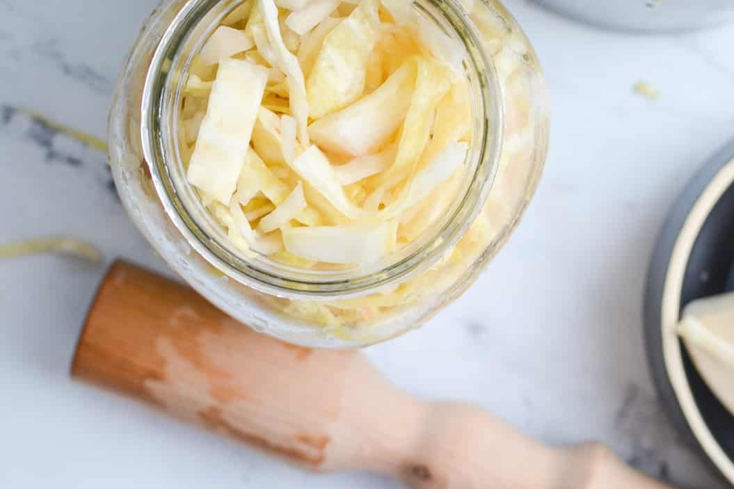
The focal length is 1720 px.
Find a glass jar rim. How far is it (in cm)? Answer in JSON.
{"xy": [175, 77], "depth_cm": 38.9}
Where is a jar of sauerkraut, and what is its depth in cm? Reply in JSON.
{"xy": [327, 126], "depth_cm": 38.7}
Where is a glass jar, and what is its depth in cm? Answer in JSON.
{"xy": [474, 194], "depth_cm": 38.2}
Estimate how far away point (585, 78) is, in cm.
48.1
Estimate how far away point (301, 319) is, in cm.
39.8
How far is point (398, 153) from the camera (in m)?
0.39
